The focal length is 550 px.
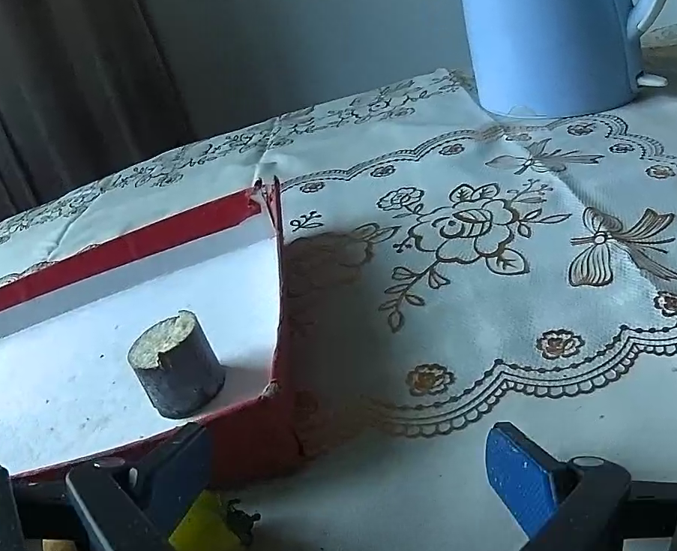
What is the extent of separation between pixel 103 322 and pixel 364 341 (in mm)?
174

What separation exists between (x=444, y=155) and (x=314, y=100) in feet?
2.98

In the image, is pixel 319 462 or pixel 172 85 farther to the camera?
pixel 172 85

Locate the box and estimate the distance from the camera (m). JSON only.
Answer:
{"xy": [234, 456], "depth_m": 0.182}

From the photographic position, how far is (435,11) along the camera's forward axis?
41.30 inches

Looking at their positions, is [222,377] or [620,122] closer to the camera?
[222,377]

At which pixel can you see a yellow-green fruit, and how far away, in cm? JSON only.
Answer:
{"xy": [208, 538], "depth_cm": 13.1}

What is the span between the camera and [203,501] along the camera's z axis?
0.14m

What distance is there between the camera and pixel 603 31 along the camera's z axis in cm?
37.7

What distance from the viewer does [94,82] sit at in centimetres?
118.3

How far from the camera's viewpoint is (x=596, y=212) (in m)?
0.27

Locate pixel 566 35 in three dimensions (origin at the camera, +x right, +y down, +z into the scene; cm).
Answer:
(17.5, -18.8, 38.3)

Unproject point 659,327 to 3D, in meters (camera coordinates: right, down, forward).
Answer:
(0.124, 0.019, 0.191)

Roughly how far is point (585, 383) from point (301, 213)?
0.24m

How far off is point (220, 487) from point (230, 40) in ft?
4.03

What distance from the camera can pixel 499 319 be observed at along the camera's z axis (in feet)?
0.75

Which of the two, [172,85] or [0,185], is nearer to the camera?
[0,185]

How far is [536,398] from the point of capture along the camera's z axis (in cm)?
18.5

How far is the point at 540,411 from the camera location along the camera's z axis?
180 mm
